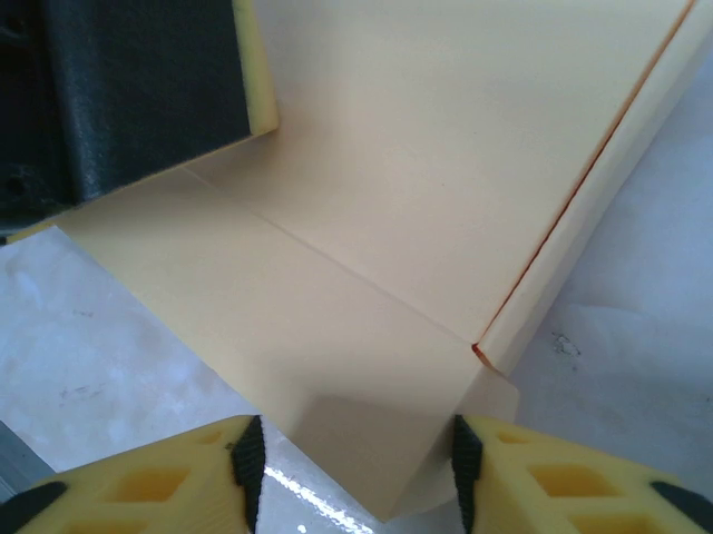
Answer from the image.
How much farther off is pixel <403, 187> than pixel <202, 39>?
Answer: 22 millimeters
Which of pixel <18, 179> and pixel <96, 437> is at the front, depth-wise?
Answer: pixel <18, 179>
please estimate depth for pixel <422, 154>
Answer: 108 millimeters
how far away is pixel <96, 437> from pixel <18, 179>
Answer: 141 millimeters
